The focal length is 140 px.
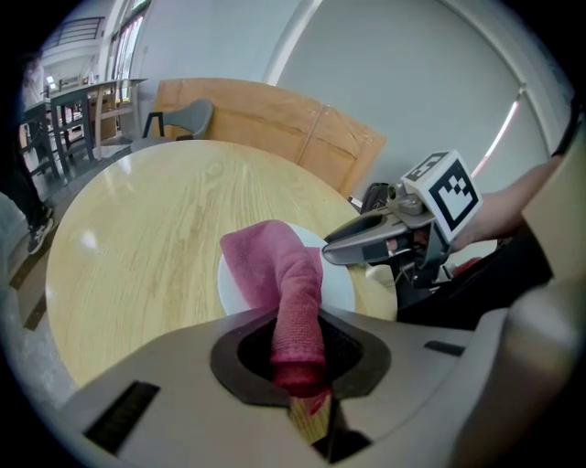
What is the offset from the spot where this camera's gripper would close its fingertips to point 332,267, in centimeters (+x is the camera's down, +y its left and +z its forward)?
(-0.9, -4.4, 6.8)

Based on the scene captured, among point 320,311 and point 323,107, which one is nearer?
point 320,311

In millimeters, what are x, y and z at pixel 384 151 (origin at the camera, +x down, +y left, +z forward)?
(-628, -682, 838)

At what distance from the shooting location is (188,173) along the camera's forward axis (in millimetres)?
205

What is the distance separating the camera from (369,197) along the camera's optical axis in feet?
3.297

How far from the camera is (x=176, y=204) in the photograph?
15.5cm

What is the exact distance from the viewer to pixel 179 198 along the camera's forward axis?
0.162 m

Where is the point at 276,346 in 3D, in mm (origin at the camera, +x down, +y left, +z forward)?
(63, 10, 63)

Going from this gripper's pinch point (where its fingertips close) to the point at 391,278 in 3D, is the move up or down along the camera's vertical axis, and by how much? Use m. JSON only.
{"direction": "down", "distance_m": 0.034}

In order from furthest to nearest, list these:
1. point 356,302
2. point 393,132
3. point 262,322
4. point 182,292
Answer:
point 393,132 → point 356,302 → point 182,292 → point 262,322

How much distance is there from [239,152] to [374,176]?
1.053 metres

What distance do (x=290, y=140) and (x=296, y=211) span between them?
754 millimetres

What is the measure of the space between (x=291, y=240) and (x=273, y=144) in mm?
908

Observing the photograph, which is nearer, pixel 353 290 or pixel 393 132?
pixel 353 290

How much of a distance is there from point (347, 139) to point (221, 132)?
0.890 metres

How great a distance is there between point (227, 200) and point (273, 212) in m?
0.076

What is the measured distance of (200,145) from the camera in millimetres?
293

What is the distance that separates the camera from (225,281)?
115mm

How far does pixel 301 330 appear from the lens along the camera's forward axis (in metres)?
0.069

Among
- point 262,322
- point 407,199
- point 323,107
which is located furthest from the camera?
point 323,107

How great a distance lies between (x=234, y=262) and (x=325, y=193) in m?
0.325

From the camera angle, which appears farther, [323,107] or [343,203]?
[323,107]

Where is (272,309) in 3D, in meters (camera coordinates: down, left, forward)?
(0.055, 0.015, 0.092)

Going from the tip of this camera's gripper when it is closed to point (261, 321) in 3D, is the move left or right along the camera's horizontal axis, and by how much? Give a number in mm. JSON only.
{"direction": "left", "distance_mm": 28}

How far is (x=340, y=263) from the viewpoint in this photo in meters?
0.174

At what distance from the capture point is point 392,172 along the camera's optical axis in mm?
909

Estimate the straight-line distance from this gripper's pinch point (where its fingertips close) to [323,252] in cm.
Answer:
8.4
